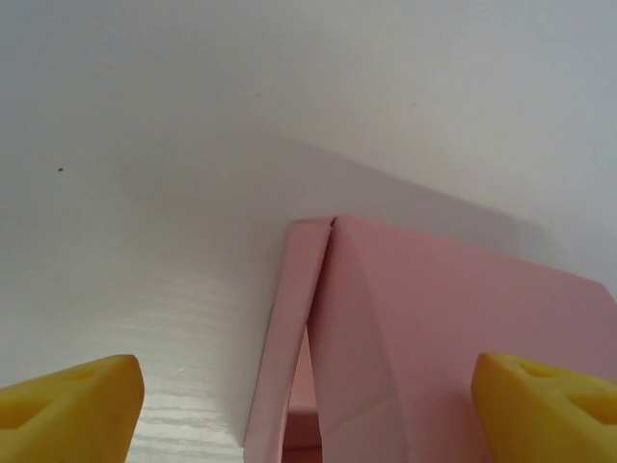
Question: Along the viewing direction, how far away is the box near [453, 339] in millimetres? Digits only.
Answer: 114

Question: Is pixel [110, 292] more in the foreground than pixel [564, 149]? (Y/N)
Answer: Y

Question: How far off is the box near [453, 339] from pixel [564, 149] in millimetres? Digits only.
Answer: 180

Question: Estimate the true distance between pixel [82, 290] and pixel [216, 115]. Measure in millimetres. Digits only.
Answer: 82

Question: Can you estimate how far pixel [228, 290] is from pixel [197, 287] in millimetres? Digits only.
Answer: 12

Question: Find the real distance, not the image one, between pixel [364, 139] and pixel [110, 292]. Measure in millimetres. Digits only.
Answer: 124

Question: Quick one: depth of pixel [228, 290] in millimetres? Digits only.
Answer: 155

